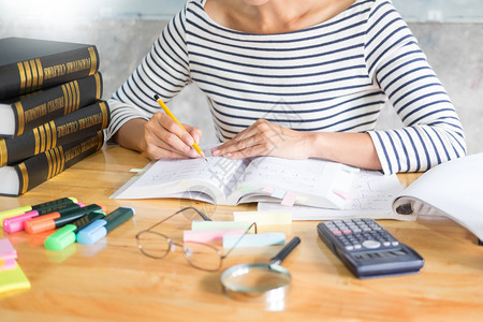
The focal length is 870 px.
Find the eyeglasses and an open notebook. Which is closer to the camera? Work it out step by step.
Eyeglasses: at (189, 249), depth ≈ 112.1 cm
Open notebook: at (244, 180), depth ≈ 130.6 cm
Comparison: 112.1 < 130.6
Closer to the camera: eyeglasses
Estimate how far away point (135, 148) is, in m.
1.599
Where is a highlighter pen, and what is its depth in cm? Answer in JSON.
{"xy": [58, 219], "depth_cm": 118.6}
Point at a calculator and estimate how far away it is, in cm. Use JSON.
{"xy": [368, 248], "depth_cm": 107.4}
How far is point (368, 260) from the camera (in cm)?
105.0
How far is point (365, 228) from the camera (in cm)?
112.8
